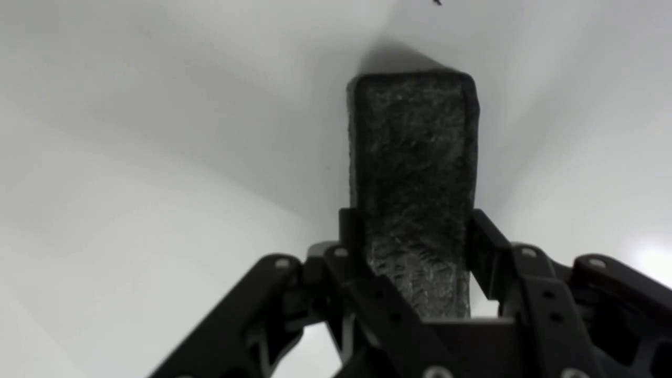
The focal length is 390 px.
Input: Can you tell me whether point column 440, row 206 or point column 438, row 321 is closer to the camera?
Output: Point column 438, row 321
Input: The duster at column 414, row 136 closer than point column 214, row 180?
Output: Yes
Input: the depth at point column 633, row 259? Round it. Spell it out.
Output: Eighteen centimetres
